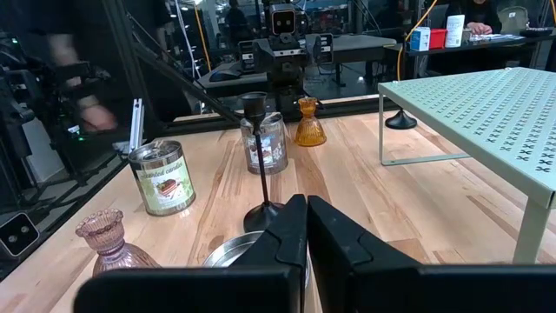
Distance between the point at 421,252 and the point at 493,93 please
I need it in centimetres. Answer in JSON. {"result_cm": 20.5}
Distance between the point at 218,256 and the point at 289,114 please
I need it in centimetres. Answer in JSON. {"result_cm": 48.8}
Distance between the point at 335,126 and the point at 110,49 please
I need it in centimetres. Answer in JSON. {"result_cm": 144.9}
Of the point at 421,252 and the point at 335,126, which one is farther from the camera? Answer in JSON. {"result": "point at 335,126"}
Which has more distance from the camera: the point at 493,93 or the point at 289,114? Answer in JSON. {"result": "point at 289,114"}
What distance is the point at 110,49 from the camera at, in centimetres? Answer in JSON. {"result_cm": 152.0}
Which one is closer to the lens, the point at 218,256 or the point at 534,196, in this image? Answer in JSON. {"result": "point at 534,196"}
